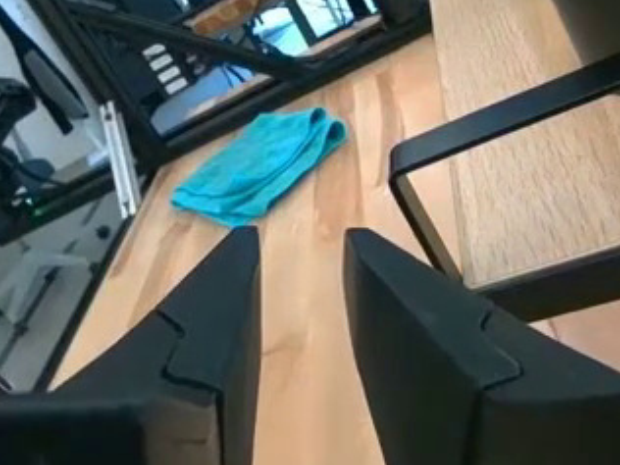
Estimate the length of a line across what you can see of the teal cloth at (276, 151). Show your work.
Physical span ≈ 15.6 cm
Endpoints: (203, 215), (323, 111)
Span in pixels = √((323 − 203)² + (215 − 111)²) = 159 px
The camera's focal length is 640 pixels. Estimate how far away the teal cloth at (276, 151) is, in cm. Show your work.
Depth = focal length × physical span / span in pixels = 640 × 15.6 / 159 = 62.8 cm
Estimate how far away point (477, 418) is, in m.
0.06
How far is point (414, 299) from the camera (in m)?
0.08
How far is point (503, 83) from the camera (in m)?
0.20
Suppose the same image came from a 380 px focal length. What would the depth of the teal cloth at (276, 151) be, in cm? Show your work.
Depth = focal length × physical span / span in pixels = 380 × 15.6 / 159 = 37.3 cm
